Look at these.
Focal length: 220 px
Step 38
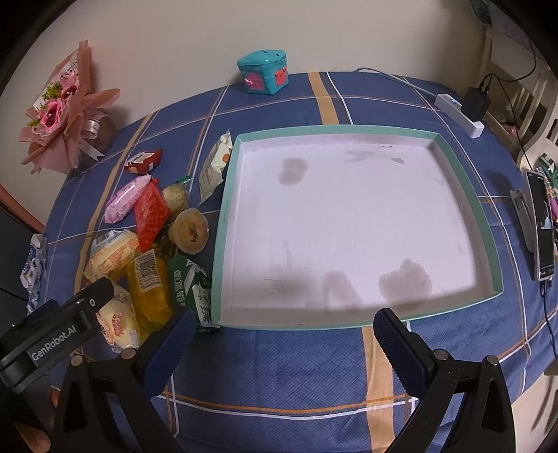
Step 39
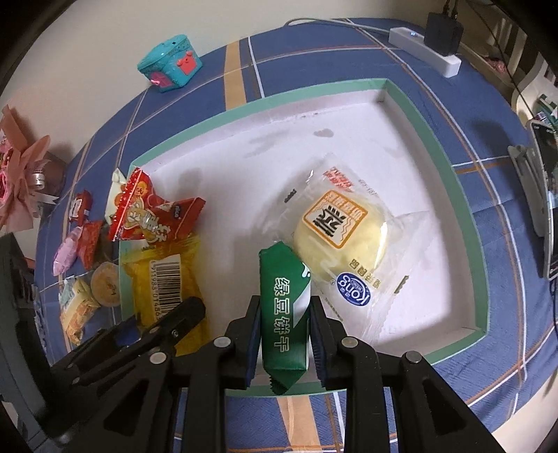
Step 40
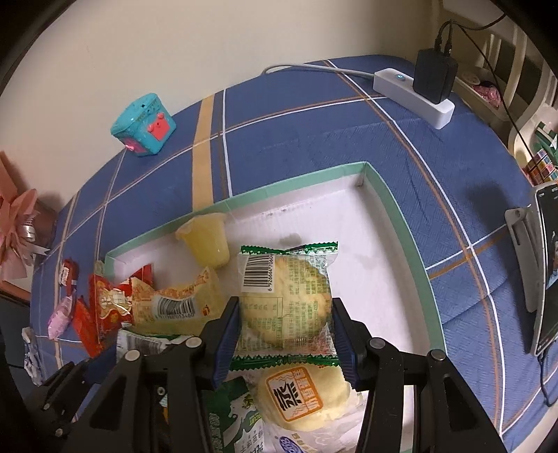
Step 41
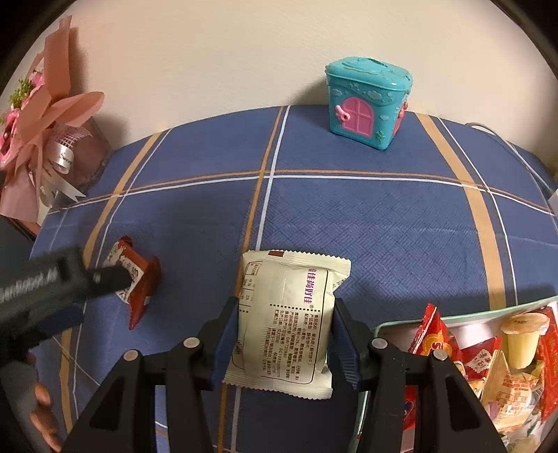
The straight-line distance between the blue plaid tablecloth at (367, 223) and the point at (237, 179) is 12cm.
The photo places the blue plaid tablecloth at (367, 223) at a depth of 16cm.
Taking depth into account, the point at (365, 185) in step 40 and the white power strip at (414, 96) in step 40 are 17cm apart.
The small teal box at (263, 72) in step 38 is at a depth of 30cm.
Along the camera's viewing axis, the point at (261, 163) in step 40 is 21cm out.
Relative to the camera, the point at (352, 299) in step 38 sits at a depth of 18cm.
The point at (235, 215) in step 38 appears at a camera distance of 24cm.
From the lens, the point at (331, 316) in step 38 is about 18cm away.
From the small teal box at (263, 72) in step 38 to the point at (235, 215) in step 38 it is 29cm.
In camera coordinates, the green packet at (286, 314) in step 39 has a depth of 10cm.
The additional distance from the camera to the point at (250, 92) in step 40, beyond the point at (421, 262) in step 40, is 16cm.
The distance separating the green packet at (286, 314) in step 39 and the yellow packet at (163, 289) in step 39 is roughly 9cm.
